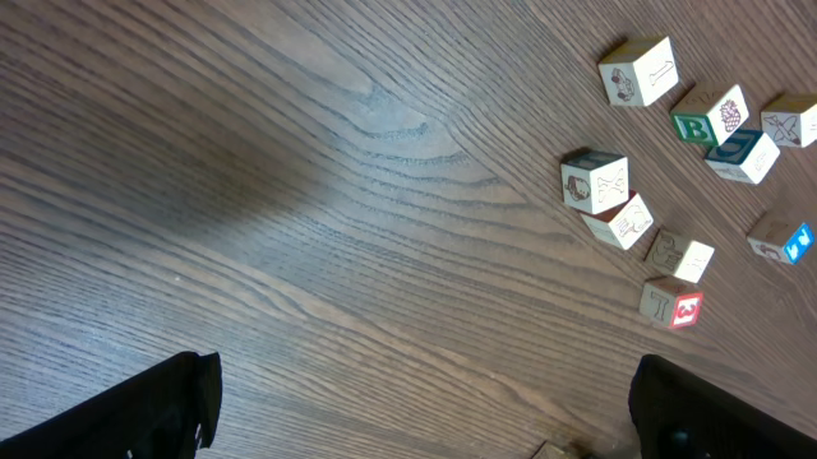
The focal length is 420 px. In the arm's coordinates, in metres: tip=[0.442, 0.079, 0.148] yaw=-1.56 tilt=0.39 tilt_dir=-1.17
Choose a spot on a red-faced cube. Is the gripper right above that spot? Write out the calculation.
Red-faced cube: at (670, 297)
Going straight down, the gripper lands at: (311, 210)
Error right in the picture ≈ 0.273 m
Error up in the picture ≈ -0.088 m
Picture right, in the arm's axes = (cos(yaw), sin(yaw)) = (cos(-1.56), sin(-1.56)) = (0.011, -1.000)
Picture up, in the arm's axes = (-sin(yaw), cos(yaw)) = (1.000, 0.011)
Move = error right · picture right + error up · picture up = 0.273 · (0.011, -1.000) + (-0.088) · (1.000, 0.011) = (-0.085, -0.274) m
Target = tip + move = (0.442, 0.079) + (-0.085, -0.274) = (0.357, -0.195) m
Distance to move = √((-0.085)² + (-0.274)²) = 0.287 m
Lined up (within 0.02 m)? 0.287 ≥ 0.02, so no
